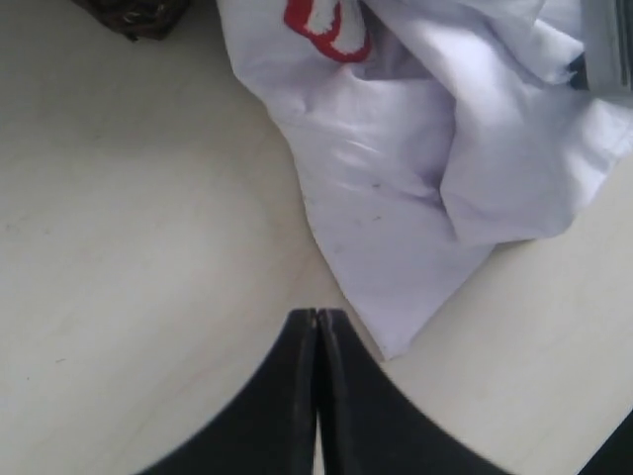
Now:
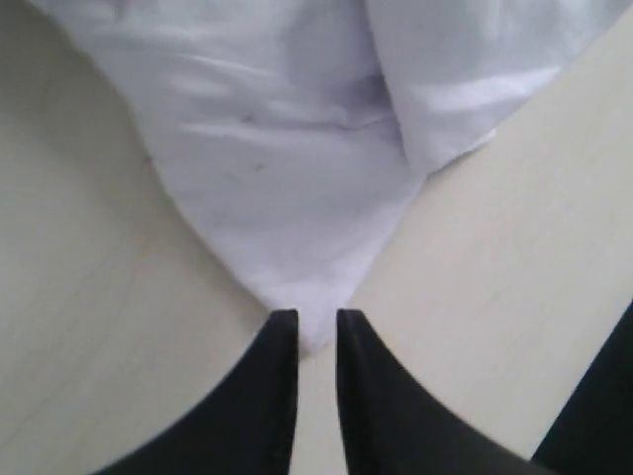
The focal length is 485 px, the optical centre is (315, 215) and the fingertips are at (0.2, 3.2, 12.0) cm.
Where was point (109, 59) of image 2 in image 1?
[293, 133]
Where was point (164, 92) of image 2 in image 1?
[327, 159]
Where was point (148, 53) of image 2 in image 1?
[323, 135]
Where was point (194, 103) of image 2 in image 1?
[346, 170]
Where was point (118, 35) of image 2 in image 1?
[305, 120]
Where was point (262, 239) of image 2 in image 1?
[366, 270]
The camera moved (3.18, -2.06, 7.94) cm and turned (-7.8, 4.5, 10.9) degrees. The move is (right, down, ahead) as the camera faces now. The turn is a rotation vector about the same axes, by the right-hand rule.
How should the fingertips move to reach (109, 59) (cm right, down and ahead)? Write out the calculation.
In image 1: (293, 133)
Lens distortion: small
Corrected for the turn = (293, 133) rotated by (7.8, -4.5, -10.9) degrees = (231, 72)
Parallax in x = 231 − 109 = 122 px
Pixels from centre = 231 − 315 = -84 px
Depth = (focal length × move right − pixels from centre × move ahead) / parallax = (485 × 3.18 − (-84) × 7.94) / 122 = (1542.3 − (-666.96)) / 122 = 2209.26 / 122 = 18.1 cm
Right of the camera ≈ -7.6 cm
Down from the camera ≈ -5.7 cm
From the fingertips = (right, down, depth) − fingertips = (-7.6, -5.7, 18.1) − (0.2, 3.2, 12.0) = (-7.8, -8.9, 6.1) cm
Would closing now pinch that exact spot? no
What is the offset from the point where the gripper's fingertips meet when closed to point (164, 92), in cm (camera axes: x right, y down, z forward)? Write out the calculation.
In image 1: (327, 159)
Lens distortion: small
Corrected for the turn = (327, 159) rotated by (7.8, -4.5, -10.9) degrees = (271, 93)
Parallax in x = 271 − 164 = 107 px
Pixels from centre = 271 − 315 = -44 px
Depth = (focal length × move right − pixels from centre × move ahead) / parallax = (485 × 3.18 − (-44) × 7.94) / 107 = (1542.3 − (-349.36)) / 107 = 1891.66 / 107 = 17.7 cm
Right of the camera = (x − centre x) × depth / focal length = (164 − 315) × 17.7 / 485 = -5.5 cm
Down from the camera = (y − centre y) × depth / focal length = (92 − 215) × 17.7 / 485 = -4.5 cm
From the fingertips = (right, down, depth) − fingertips = (-5.5, -4.5, 17.7) − (0.2, 3.2, 12.0) = (-5.7, -7.7, 5.7) cm
Would closing now pinch that exact spot? no
